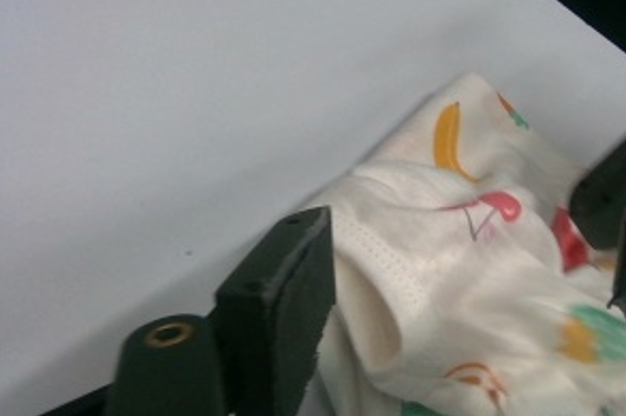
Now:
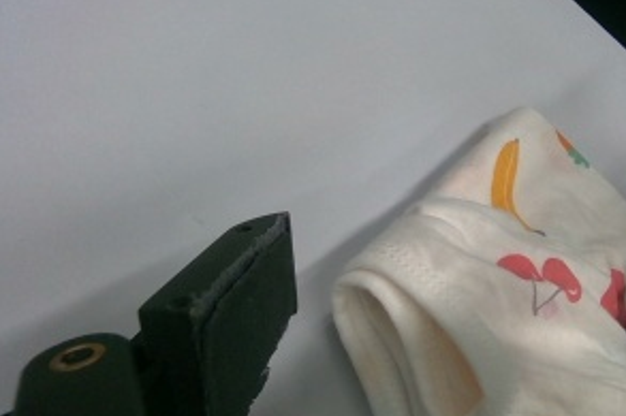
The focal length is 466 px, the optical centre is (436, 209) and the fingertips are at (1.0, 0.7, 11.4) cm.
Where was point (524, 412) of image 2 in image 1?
[445, 350]
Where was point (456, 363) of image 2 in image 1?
[381, 311]
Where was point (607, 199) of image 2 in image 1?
[552, 153]
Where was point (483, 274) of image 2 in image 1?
[413, 223]
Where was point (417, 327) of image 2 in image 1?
[348, 282]
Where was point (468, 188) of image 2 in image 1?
[408, 152]
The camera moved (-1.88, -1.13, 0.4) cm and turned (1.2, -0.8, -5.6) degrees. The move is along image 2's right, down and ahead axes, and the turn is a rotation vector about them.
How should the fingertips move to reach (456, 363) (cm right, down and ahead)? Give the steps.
Same point in image 1: (381, 311)
Lens distortion: small
With the camera's turn undone = (381, 311) rotated by (-1.2, 0.8, 5.6) degrees = (377, 316)
Shift in x = 377 - 456 = -79 px
Pixels from centre = 377 - 436 = -59 px
Depth = (focal length × move right - pixels from centre × move ahead) / shift = (466 × (-1.88) - (-59) × 0.4) / (-79) = (-876.08 - (-23.6)) / (-79) = -852.48 / (-79) = 10.8 cm
Right of the camera = (x - centre x) × depth / focal length = (456 - 436) × 10.8 / 466 = 0.5 cm
Down from the camera = (y - centre y) × depth / focal length = (363 - 209) × 10.8 / 466 = 3.6 cm
Offset = (right, down, depth) - fingertips = (0.5, 3.6, 10.8) - (1.0, 0.7, 11.4) = (-0.5, 2.9, -0.6) cm
Would closing now pinch that exact spot? no
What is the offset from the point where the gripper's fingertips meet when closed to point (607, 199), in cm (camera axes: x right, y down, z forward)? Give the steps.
Same point in image 1: (552, 153)
Lens distortion: small
With the camera's turn undone = (552, 153) rotated by (-1.2, 0.8, 5.6) degrees = (563, 175)
Shift in x = 563 - 607 = -44 px
Pixels from centre = 563 - 436 = 127 px
Depth = (focal length × move right - pixels from centre × move ahead) / shift = (466 × (-1.88) - 127 × 0.4) / (-44) = (-876.08 - 50.8) / (-44) = -926.88 / (-44) = 21.1 cm
Right of the camera = (x - centre x) × depth / focal length = (607 - 436) × 21.1 / 466 = 7.7 cm
Down from the camera = (y - centre y) × depth / focal length = (199 - 209) × 21.1 / 466 = -0.5 cm
Offset = (right, down, depth) - fingertips = (7.7, -0.5, 21.1) - (1.0, 0.7, 11.4) = (6.7, -1.2, 9.7) cm
Would closing now pinch that exact spot? no
